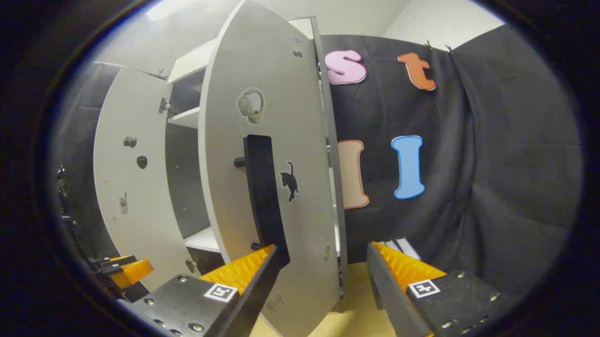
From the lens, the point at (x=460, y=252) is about 0.579 metres away.
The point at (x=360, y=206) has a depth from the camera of 0.706 metres.
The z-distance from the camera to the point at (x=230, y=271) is 0.095 metres.
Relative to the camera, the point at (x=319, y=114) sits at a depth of 0.341 metres.
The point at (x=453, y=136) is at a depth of 0.595 metres.
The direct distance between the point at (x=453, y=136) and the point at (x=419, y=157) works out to 0.238 metres.
